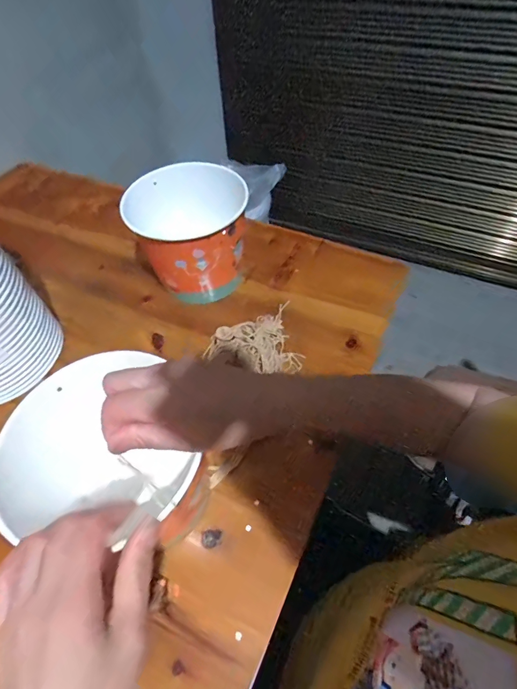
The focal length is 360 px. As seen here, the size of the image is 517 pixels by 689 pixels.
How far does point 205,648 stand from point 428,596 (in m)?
0.201

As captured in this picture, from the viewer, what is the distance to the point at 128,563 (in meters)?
0.222

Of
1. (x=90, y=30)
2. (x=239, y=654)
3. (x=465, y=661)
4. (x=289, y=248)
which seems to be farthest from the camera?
(x=90, y=30)

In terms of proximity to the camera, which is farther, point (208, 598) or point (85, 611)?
point (208, 598)

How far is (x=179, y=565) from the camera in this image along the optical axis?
354 millimetres

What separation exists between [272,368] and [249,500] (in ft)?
0.516

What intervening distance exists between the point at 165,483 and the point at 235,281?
0.293 metres

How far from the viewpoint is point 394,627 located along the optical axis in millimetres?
256

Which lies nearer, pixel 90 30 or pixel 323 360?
pixel 323 360

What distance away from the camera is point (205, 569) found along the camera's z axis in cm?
35.0

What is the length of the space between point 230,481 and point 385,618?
185 mm

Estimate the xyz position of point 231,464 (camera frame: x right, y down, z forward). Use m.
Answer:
(-0.029, 0.132, 0.402)

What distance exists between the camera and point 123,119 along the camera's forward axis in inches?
39.03

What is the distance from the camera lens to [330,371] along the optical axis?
0.478 metres

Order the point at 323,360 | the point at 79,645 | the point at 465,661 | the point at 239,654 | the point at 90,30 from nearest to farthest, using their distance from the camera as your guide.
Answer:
the point at 79,645 → the point at 465,661 → the point at 239,654 → the point at 323,360 → the point at 90,30

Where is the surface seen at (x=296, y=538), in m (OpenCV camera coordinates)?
(0.037, 0.189, 0.356)

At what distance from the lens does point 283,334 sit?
0.499 metres

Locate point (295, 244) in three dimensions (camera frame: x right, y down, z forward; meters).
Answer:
(0.060, -0.163, 0.591)

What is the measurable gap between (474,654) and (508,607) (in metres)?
0.033

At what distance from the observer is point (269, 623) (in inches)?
12.78

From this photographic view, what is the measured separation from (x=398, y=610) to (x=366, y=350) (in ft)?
0.965

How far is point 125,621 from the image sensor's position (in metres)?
0.202

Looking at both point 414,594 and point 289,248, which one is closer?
point 414,594
